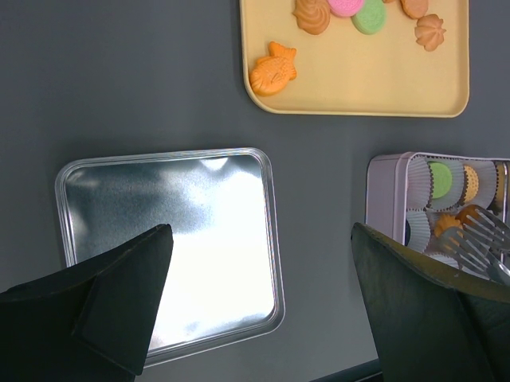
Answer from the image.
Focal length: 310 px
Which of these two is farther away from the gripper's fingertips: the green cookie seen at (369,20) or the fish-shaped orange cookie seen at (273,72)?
the green cookie
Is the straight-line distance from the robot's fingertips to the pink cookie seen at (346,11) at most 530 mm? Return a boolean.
true
